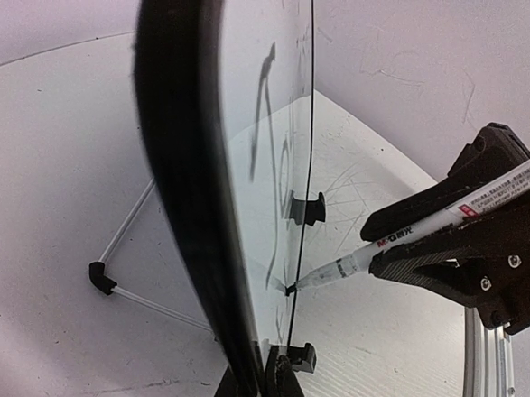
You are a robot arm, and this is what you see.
Question: Which way should the end effector shift to line up with the marker @ column 432, row 221, left or right? Use a full sentence.
Answer: To bring the tool in line with the marker @ column 432, row 221, nudge it right.

Question: By how much should the gripper move forward to bring its tips level with the marker @ column 432, row 221 (mm)? Use a full sentence.
Answer: The approach-axis offset between the TCP and the marker @ column 432, row 221 is 29 millimeters.

Question: Up or down, and how much, to bring the fingers in line with the marker @ column 432, row 221 in the wrist camera picture (mm)? Use a full sentence.
Answer: From the hand camera's perspective, the marker @ column 432, row 221 is offset from the gripper centerline by 39 millimeters up.

